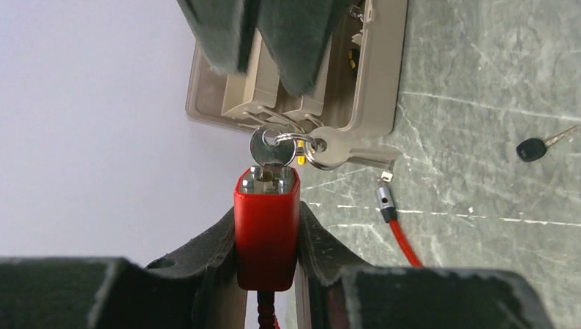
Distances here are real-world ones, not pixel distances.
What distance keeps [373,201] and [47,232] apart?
1.979ft

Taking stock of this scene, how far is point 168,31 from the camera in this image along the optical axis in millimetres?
692

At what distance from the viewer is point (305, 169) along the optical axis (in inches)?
31.87

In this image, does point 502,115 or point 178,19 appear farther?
point 178,19

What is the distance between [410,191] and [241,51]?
0.481 metres

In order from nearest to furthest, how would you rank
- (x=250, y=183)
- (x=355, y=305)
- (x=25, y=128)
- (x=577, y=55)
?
(x=355, y=305), (x=250, y=183), (x=577, y=55), (x=25, y=128)

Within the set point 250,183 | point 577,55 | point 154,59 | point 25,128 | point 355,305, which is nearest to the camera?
point 355,305

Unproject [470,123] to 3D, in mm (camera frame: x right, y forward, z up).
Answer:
(257, 452, 59)

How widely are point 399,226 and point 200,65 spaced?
1.701 ft

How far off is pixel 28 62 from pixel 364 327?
75.6cm

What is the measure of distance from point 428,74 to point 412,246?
0.284 metres

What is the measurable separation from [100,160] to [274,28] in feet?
1.941

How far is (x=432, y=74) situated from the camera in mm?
524

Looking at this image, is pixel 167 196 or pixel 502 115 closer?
pixel 502 115

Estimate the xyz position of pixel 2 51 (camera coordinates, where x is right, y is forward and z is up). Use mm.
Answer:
(-513, 556, 201)

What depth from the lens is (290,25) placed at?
0.151 metres

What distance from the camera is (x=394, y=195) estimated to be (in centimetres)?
55.0

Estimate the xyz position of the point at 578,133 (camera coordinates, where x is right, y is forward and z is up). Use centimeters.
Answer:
(31.5, 34.5, 3.4)

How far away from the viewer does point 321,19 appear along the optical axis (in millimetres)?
146

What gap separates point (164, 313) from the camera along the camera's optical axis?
0.050m

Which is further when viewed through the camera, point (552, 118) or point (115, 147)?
point (115, 147)

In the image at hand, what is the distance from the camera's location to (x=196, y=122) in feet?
2.308

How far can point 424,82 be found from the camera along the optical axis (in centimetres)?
53.5
